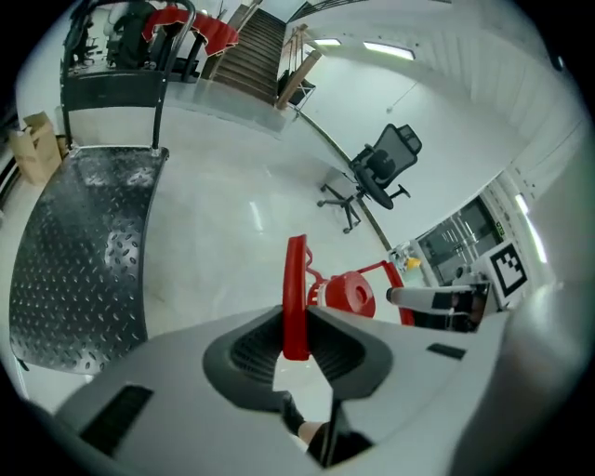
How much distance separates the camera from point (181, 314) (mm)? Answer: 402 mm
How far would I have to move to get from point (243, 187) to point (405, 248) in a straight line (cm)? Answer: 274.6 cm
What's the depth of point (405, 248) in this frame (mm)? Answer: 2181 mm
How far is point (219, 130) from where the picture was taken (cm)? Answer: 76.5 cm
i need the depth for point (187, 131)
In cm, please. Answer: 66.5 cm
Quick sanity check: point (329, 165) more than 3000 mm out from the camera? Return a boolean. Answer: False
